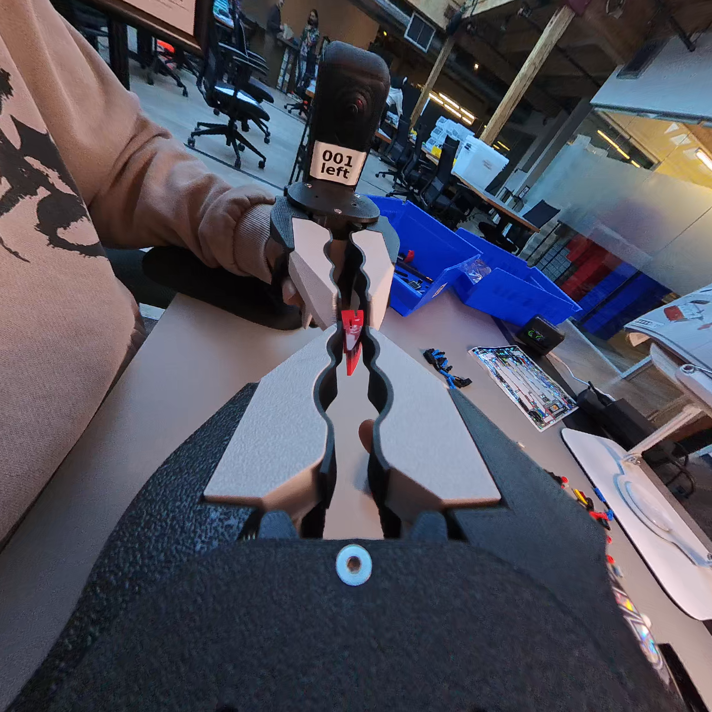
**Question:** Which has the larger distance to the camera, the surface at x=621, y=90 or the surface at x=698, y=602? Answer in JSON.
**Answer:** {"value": "surface at x=621, y=90"}

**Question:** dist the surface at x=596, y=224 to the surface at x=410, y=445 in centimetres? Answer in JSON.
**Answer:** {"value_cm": 574}

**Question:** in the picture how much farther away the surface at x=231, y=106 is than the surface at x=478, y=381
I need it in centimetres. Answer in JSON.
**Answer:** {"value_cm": 187}

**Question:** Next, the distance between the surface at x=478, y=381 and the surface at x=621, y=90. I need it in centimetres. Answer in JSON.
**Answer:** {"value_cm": 616}

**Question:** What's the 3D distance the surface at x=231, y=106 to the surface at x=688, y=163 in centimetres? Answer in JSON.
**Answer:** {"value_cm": 515}

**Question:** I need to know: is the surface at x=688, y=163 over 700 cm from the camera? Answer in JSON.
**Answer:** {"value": false}

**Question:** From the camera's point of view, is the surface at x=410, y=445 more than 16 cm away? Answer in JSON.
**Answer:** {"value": false}

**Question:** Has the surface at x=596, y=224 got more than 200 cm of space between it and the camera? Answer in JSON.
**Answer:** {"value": true}

